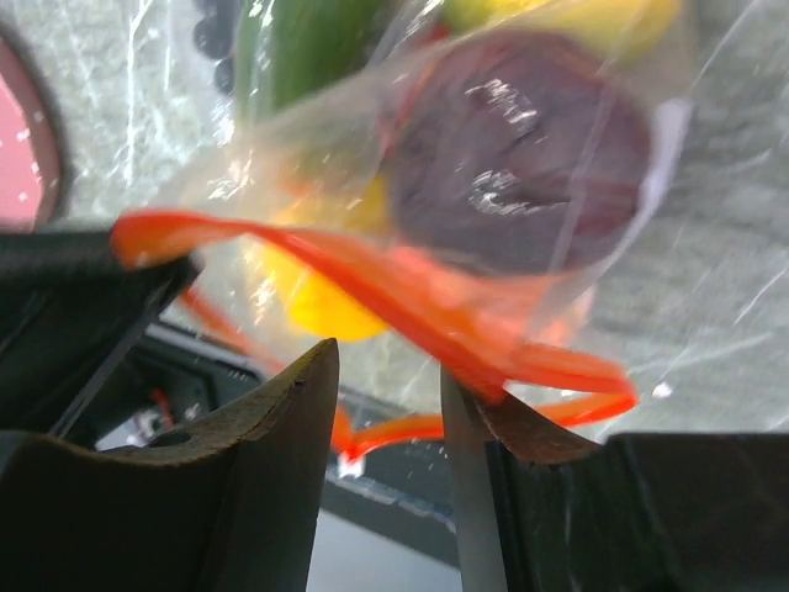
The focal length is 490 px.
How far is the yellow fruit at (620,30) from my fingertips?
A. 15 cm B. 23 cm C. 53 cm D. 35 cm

A

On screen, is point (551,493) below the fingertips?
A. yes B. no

A

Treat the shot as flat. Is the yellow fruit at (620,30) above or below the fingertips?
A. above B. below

A

